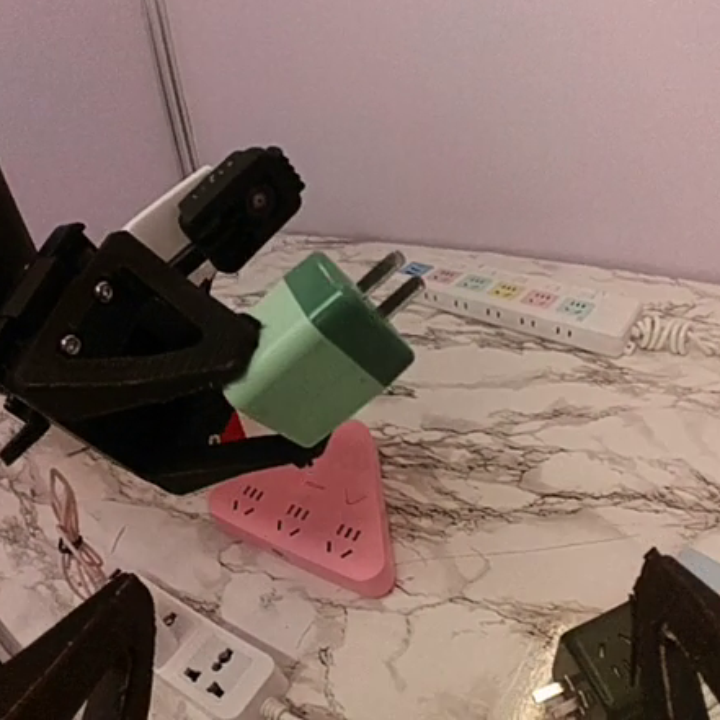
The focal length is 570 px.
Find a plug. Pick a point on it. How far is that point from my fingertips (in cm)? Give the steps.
Where the fingertips would meet: at (388, 611), depth ≈ 9.4 cm
Plug: at (317, 348), depth ≈ 14.5 cm
Forward = object depth − fingertip depth = 14.5 − 9.4 = 5.1 cm
Right of the fingertips ≈ -1.8 cm
Down from the fingertips ≈ -4.6 cm
Total distance = √(forward² + right² + down²) = √(5.1² + (-1.8)² + (-4.6)²) = 7.1 cm
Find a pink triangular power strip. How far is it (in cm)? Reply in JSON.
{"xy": [314, 508], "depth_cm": 37.1}
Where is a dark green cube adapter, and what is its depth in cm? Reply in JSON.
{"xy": [608, 680], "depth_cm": 21.6}
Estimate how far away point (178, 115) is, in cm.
94.8
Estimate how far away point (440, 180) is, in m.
0.774
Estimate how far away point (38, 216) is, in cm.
75.7
